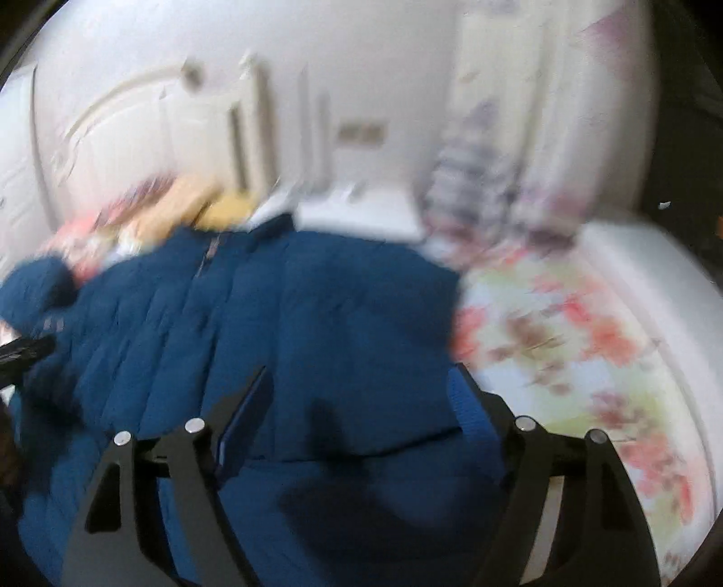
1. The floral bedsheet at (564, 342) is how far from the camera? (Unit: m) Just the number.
0.228
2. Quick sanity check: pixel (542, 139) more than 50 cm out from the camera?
Nope
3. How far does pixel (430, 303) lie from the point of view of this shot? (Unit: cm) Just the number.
22.3
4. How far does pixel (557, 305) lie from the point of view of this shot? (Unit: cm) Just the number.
27.3
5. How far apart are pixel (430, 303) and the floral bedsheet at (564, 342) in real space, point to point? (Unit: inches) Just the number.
6.2
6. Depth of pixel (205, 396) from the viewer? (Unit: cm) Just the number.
16.6
